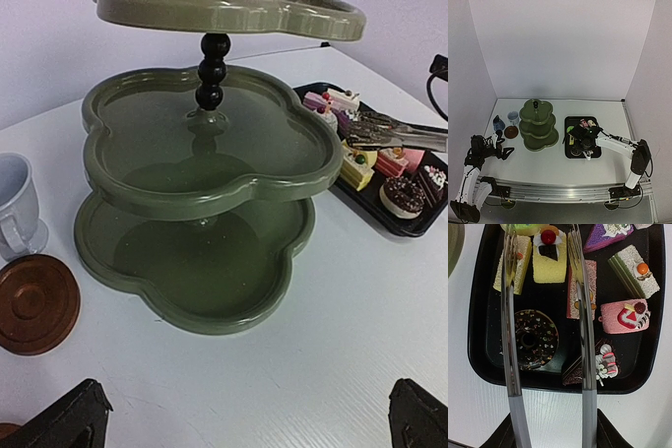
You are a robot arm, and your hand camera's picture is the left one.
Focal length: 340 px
I need to point straight at the olive-green three-tier stand at x=210, y=167. How much left/right, how much up/down (mm)? -> left 30 mm, up 25 mm
From the tips of the fingers, how far forward along the approach axis is the olive-green three-tier stand at x=210, y=167 (mm)? -> approx. 179 mm
If the end effector travels 80 mm straight along where it's pointed, does it stop short of the brown saucer at x=32, y=303? Return a boolean. -> true
I need to center on the brown saucer at x=32, y=303. Shift left or right? -> left
